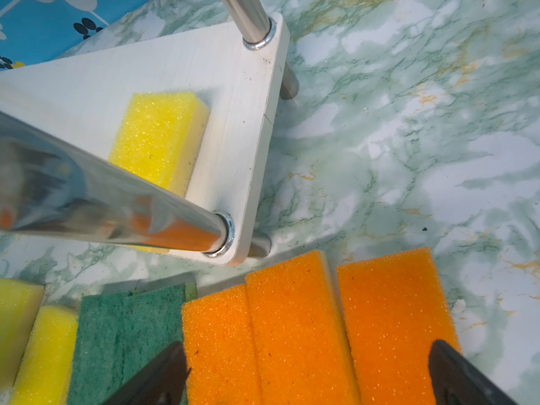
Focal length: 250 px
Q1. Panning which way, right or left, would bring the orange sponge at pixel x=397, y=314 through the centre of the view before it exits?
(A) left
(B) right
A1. (B) right

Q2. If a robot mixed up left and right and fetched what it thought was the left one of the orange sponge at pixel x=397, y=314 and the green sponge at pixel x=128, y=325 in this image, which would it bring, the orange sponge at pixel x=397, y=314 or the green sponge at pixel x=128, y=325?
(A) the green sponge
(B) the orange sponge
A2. (B) the orange sponge

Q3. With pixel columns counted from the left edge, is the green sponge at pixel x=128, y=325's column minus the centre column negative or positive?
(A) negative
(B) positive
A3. (A) negative

